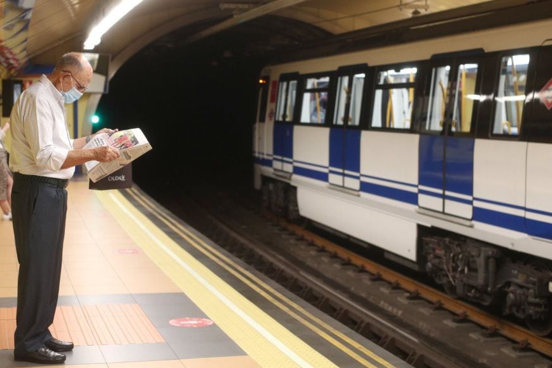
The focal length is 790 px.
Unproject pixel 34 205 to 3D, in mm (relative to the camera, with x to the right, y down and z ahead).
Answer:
(-1473, 130, 4816)

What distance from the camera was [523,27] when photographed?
7.80 meters

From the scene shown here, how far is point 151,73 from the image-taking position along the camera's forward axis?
110 ft

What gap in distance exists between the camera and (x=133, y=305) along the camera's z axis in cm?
667

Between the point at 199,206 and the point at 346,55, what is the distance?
8487mm

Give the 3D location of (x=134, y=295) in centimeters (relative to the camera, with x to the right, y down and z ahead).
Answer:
(-126, 99, 703)

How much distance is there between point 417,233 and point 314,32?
1302cm

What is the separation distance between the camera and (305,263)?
12.9m

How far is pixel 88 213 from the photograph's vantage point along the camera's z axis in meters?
12.2

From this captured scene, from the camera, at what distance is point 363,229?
38.0 ft

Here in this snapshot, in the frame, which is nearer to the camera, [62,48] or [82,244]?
[82,244]

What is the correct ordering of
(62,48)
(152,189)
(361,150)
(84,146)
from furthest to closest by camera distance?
(152,189) > (62,48) > (361,150) > (84,146)

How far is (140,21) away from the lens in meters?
20.3

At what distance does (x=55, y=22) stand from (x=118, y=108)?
21.8 m

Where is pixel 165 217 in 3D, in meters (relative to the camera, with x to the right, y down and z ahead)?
(-1.76, 0.53, 12.50)

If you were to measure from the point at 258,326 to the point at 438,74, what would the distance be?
4.58m

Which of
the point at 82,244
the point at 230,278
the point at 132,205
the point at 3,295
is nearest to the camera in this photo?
the point at 3,295

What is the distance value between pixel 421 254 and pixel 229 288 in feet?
11.5

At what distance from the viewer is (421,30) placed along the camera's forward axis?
9.85 m

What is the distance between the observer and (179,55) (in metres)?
30.9

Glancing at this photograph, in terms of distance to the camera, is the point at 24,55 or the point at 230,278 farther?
the point at 24,55

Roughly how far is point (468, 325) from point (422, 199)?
163 cm
